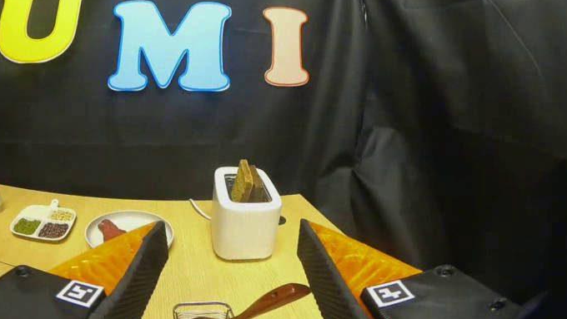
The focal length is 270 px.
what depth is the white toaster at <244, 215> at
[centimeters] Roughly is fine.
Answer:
46
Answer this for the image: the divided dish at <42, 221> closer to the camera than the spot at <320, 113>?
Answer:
Yep.
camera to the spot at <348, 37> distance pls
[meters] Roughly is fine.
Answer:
0.91
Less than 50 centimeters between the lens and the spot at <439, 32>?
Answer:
Nope.
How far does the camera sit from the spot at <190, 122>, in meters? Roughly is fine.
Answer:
0.73
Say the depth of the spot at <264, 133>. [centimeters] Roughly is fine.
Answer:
86
